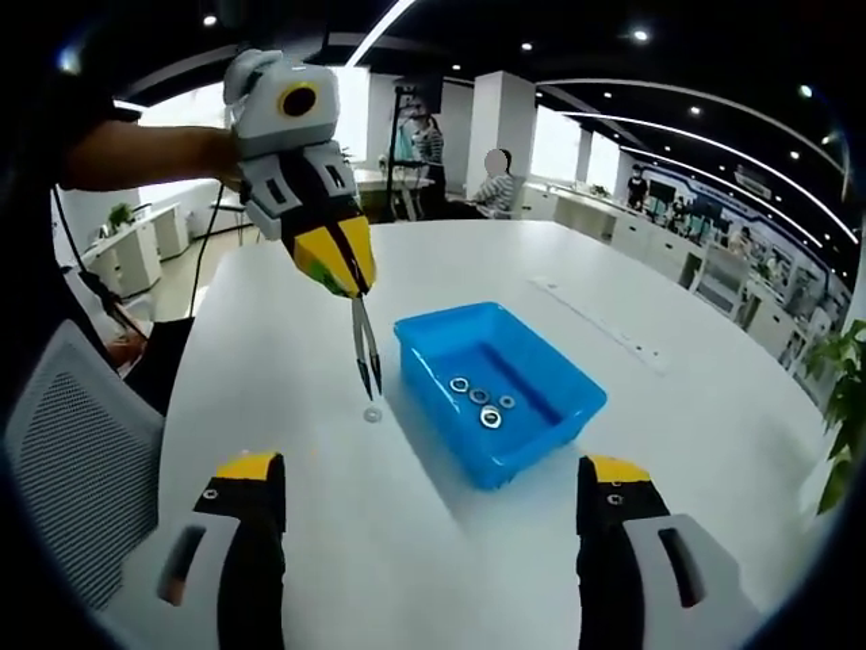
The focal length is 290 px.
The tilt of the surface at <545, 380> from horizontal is 81 degrees.
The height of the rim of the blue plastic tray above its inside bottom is 50 mm.
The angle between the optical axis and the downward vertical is 57 degrees.
